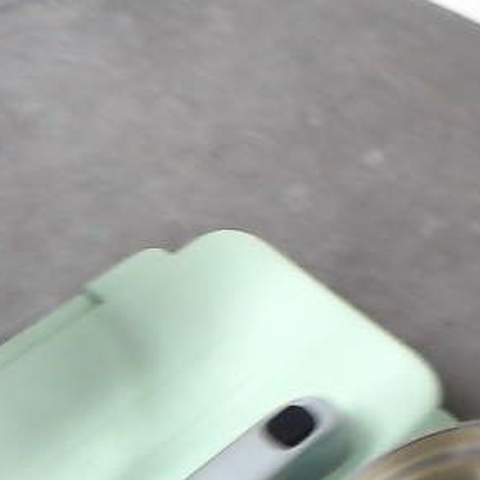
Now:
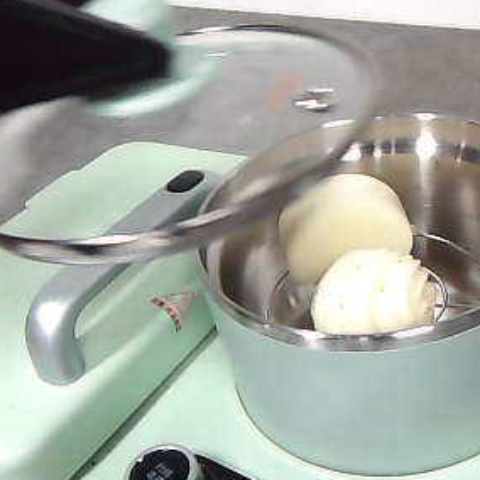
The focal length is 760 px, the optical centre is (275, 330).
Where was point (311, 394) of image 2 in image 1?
out of view
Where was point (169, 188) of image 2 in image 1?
[272, 430]
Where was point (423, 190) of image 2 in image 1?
out of view
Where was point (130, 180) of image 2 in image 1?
[226, 312]
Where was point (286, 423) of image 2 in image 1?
out of view
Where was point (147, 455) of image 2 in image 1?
out of view
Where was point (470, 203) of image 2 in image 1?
out of view
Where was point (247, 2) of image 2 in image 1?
out of view
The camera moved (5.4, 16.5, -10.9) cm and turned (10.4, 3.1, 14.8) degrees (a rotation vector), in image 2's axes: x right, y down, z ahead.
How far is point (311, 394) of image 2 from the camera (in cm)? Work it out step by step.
Match in image 1: out of view, so can't triangulate
Depth ≈ 30.5 cm
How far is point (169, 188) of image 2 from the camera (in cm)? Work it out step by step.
Match in image 1: (272, 430)
Lens distortion: small
Corrected for the turn = (272, 430) rotated by (-10.4, -3.1, -14.8) degrees = (275, 577)
Shift in y = 577 − 188 = 389 px
Pixels from centre = 577 − 330 = 247 px
Depth = (focal length × move down − pixels from centre × move ahead) ÷ shift = (760 × 16.5 − 247 × (-10.9)) ÷ 389 = (12540 − (-2692.3)) ÷ 389 = 15232.3 ÷ 389 = 39.2 cm
